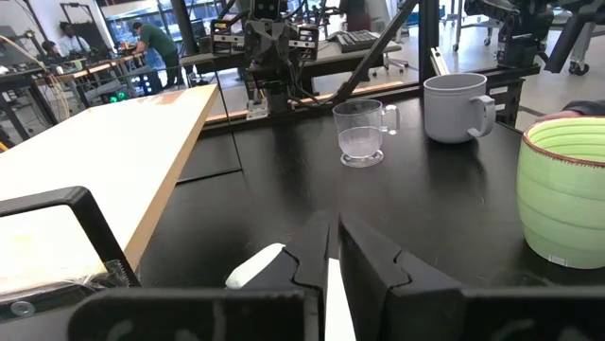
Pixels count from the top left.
the handle near (484, 98) fingertip range: 39.6cm
TCP approach offset of the green mug near (565, 204): 10.0cm
left/right shift for the green mug near (565, 204): right by 17.6cm
